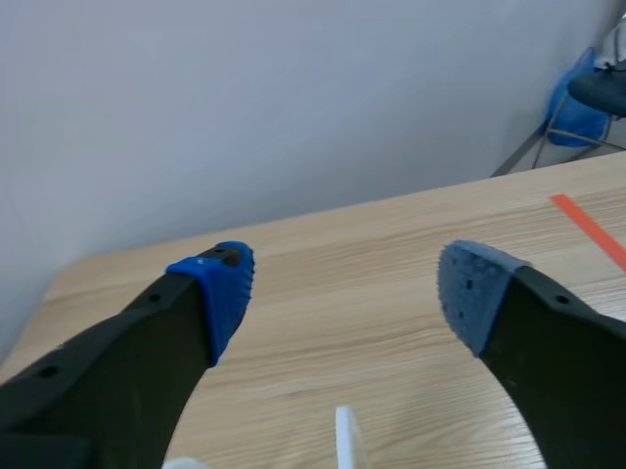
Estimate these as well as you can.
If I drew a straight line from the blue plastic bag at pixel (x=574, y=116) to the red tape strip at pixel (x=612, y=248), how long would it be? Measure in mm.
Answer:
around 1586 millimeters
